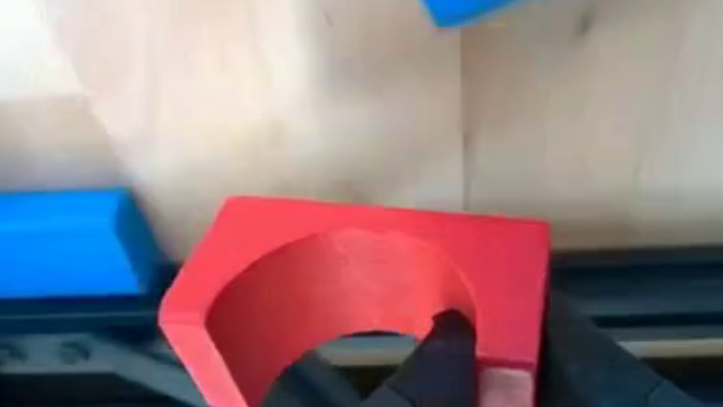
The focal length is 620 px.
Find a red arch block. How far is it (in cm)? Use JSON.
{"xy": [305, 273], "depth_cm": 10.8}
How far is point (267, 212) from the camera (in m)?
0.11
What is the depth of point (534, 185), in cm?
17.5
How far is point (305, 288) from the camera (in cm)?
11.0
